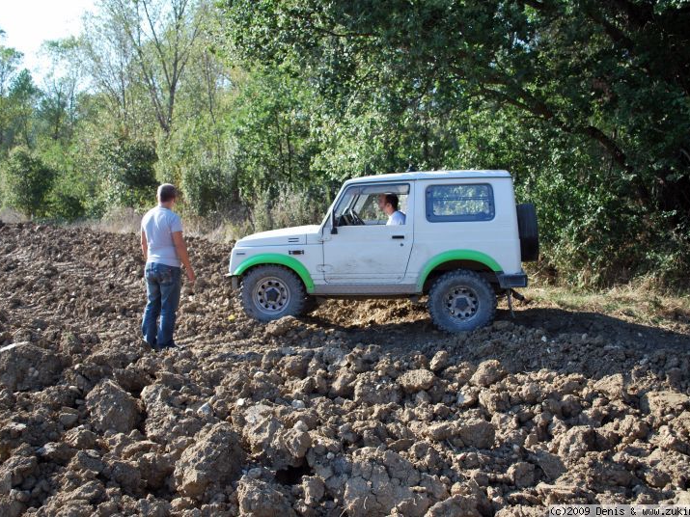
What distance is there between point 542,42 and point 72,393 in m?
8.32

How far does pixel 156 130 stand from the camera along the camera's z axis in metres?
23.0

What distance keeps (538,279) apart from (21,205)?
1754 centimetres

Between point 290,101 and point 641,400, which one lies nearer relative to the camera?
point 641,400

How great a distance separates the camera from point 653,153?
414 inches

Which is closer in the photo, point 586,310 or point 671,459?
point 671,459

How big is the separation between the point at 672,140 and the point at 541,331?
426 cm

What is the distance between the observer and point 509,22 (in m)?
10.0

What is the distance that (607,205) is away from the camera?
11074mm

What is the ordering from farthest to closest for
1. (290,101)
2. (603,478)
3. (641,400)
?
(290,101), (641,400), (603,478)

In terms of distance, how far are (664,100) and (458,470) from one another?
7.36 m

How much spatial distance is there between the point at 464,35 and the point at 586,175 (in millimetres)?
3323

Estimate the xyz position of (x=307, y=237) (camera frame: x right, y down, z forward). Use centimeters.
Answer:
(-46, -25, 848)

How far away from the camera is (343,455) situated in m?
5.24

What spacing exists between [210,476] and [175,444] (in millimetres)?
550

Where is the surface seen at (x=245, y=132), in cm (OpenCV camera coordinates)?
(-265, -336, 1853)

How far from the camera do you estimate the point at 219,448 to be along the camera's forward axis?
507 centimetres

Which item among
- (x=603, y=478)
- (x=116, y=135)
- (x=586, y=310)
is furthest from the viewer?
(x=116, y=135)

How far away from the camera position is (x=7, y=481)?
4.85 metres

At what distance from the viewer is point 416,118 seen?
11163 mm

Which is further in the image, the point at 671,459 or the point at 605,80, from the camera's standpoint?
the point at 605,80

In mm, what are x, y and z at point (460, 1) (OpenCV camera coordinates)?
(1659, -3682, 9889)

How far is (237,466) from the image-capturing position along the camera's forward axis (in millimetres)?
5154
